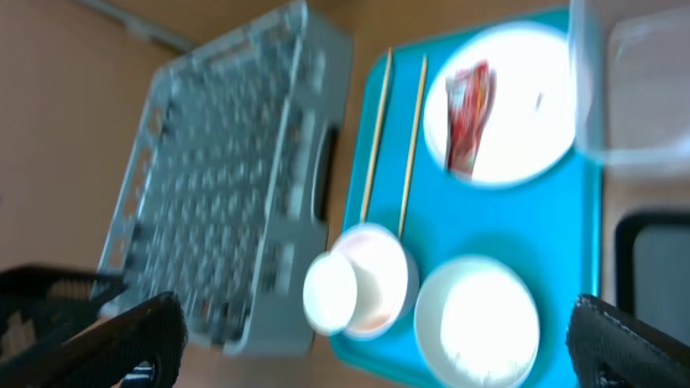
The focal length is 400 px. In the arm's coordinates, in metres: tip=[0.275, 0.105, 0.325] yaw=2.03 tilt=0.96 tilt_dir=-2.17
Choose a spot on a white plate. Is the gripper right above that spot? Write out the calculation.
White plate: at (531, 125)
Going straight down, the gripper lands at: (594, 321)
Error right in the picture ≈ -0.027 m
Error up in the picture ≈ 0.196 m
Picture right, in the arm's axes = (cos(yaw), sin(yaw)) = (cos(2.03), sin(2.03)) = (-0.443, 0.896)
Picture up, in the arm's axes = (-sin(yaw), cos(yaw)) = (-0.896, -0.443)
Move = error right × picture right + error up × picture up = -0.027 × (-0.443, 0.896) + 0.196 × (-0.896, -0.443) = (-0.164, -0.111) m
New position = tip + move = (0.275, 0.105) + (-0.164, -0.111) = (0.111, -0.006) m
Distance to move = √((-0.164)² + (-0.111)²) = 0.198 m
Lined up (within 0.02 m)? 0.198 ≥ 0.02, so no
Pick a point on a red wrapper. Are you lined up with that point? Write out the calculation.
Red wrapper: at (470, 87)
Going straight down, the gripper lands at: (594, 321)
Error right in the picture ≈ -0.084 m
Error up in the picture ≈ 0.258 m
Picture right, in the arm's axes = (cos(yaw), sin(yaw)) = (cos(2.03), sin(2.03)) = (-0.443, 0.896)
Picture up, in the arm's axes = (-sin(yaw), cos(yaw)) = (-0.896, -0.443)
Move = error right × picture right + error up × picture up = -0.084 × (-0.443, 0.896) + 0.258 × (-0.896, -0.443) = (-0.194, -0.190) m
New position = tip + move = (0.275, 0.105) + (-0.194, -0.190) = (0.081, -0.085) m
Distance to move = √((-0.194)² + (-0.190)²) = 0.272 m
Lined up (within 0.02 m)? 0.272 ≥ 0.02, so no
